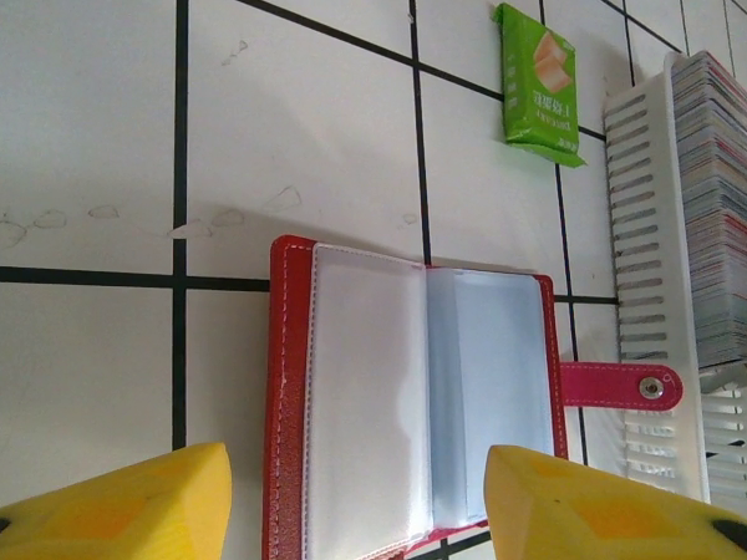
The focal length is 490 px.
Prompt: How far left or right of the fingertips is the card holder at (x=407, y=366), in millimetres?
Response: 19 mm to the right

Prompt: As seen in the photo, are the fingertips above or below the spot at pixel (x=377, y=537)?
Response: above

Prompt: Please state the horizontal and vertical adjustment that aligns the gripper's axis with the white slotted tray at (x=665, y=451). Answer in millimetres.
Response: 156 mm to the right, 108 mm down

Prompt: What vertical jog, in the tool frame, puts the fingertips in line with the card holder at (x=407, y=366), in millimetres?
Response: 28 mm down

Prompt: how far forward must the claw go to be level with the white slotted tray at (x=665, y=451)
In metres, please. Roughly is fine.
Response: 0.11 m

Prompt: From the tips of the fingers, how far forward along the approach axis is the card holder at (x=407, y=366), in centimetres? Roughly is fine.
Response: 7 cm

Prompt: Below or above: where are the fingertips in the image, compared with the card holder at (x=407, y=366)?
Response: below

